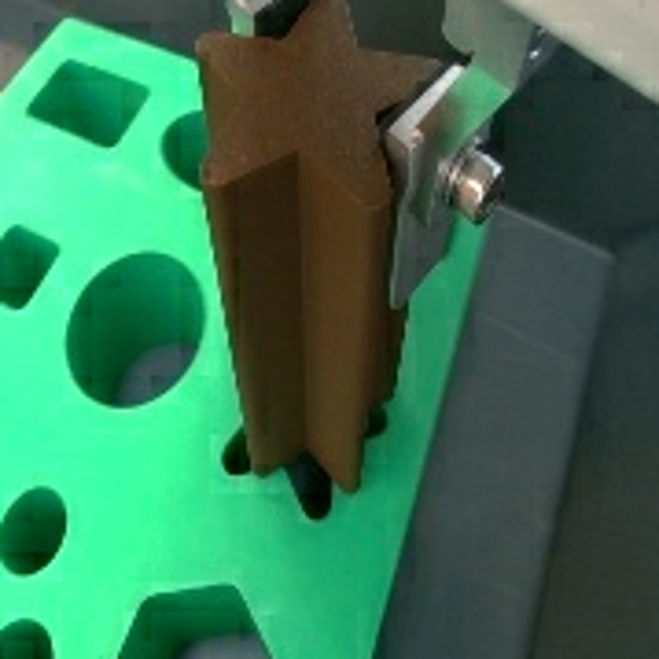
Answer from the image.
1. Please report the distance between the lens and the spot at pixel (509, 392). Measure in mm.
260 millimeters
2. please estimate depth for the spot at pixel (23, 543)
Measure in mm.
195 millimeters
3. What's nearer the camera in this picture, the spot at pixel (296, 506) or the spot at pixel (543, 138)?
the spot at pixel (296, 506)
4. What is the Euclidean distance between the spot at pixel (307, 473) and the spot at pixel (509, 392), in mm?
113 millimeters
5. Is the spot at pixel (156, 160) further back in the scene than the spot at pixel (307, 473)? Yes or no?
yes
